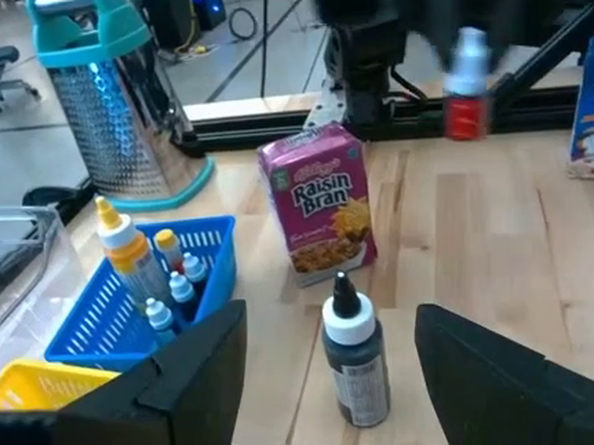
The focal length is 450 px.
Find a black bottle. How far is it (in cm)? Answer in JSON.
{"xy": [353, 361], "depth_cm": 24.3}
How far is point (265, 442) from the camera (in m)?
0.29
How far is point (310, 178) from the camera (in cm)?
33.4
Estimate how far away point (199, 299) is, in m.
0.39
